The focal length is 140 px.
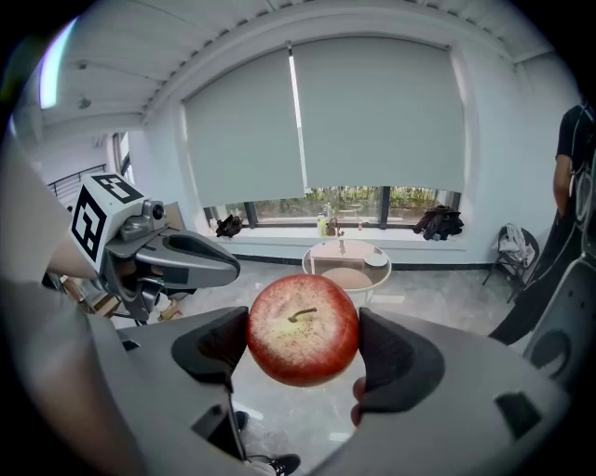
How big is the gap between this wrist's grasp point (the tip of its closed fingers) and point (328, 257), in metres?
1.080

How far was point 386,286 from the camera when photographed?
130.9cm

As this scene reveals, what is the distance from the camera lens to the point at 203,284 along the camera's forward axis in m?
0.130

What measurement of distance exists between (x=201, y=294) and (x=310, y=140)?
7.240ft

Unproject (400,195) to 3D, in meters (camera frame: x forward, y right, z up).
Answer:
(1.490, 1.260, 0.535)

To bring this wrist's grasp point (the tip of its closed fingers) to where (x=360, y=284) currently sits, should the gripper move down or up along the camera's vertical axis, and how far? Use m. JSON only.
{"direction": "down", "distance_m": 0.227}

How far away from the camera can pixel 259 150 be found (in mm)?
1518

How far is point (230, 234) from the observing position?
6.195 ft

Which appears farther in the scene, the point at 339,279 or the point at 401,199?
the point at 401,199

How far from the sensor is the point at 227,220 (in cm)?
193.6

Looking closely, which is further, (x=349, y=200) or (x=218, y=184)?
(x=218, y=184)

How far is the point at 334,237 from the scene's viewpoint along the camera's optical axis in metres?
1.540

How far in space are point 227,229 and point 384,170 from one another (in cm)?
209.0

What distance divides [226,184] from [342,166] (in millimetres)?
1596

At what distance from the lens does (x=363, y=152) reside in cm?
124.5

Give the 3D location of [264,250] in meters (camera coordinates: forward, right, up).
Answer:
(1.877, -0.471, -0.164)

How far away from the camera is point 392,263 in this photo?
1460mm

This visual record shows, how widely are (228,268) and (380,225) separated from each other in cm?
178.3

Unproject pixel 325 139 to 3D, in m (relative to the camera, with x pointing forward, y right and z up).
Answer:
(1.293, 0.273, 1.042)

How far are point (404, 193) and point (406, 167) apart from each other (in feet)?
1.270

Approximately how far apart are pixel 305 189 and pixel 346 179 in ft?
1.582

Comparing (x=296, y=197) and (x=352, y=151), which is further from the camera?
(x=296, y=197)

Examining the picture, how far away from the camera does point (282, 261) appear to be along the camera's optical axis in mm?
1886

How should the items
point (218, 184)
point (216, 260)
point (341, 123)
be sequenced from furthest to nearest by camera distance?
point (218, 184) → point (341, 123) → point (216, 260)

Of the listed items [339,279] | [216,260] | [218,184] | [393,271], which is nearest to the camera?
[216,260]

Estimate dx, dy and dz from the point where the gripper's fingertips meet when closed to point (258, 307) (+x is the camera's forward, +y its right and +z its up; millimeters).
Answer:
(-22, -20, 8)

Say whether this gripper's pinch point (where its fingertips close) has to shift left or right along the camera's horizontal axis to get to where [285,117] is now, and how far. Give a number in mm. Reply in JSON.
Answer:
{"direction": "left", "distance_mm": 150}
